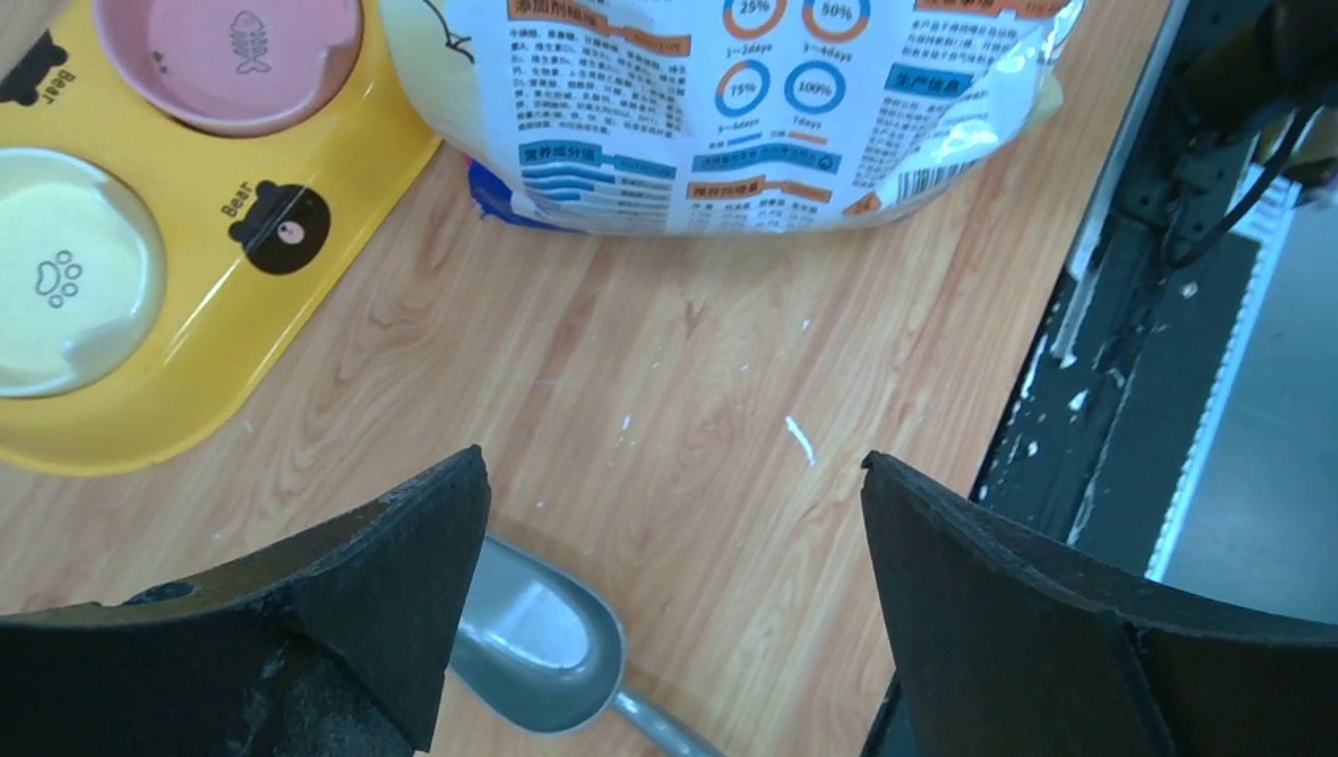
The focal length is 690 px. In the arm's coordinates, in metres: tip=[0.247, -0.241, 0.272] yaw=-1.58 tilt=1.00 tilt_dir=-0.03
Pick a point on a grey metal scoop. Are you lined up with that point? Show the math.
Grey metal scoop: at (541, 642)
Spot straight below the gripper: (659, 462)
Gap right in the image ≈ -0.066 m
Gap up in the image ≈ -0.104 m
Image right, in the arm's axes = (cos(yaw), sin(yaw)) = (cos(-1.58), sin(-1.58)) = (-0.009, -1.000)
Image up, in the arm's axes = (-sin(yaw), cos(yaw)) = (1.000, -0.009)
Move = gap right × image right + gap up × image up = -0.066 × (-0.009, -1.000) + (-0.104) × (1.000, -0.009) = (-0.103, 0.067) m
Target = tip + move = (0.247, -0.241) + (-0.103, 0.067) = (0.144, -0.174) m
Distance to move = √((-0.103)² + 0.067²) = 0.123 m
Lined up (within 0.02 m)? 0.123 ≥ 0.02, so no
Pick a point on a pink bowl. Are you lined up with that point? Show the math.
Pink bowl: at (239, 63)
Spot straight below the gripper: (659, 462)
Gap right in the image ≈ -0.242 m
Gap up in the image ≈ 0.221 m
Image right, in the arm's axes = (cos(yaw), sin(yaw)) = (cos(-1.58), sin(-1.58)) = (-0.009, -1.000)
Image up, in the arm's axes = (-sin(yaw), cos(yaw)) = (1.000, -0.009)
Move = gap right × image right + gap up × image up = -0.242 × (-0.009, -1.000) + 0.221 × (1.000, -0.009) = (0.223, 0.240) m
Target = tip + move = (0.247, -0.241) + (0.223, 0.240) = (0.470, -0.001) m
Distance to move = √(0.223² + 0.240²) = 0.328 m
Lined up (within 0.02 m)? 0.328 ≥ 0.02, so no
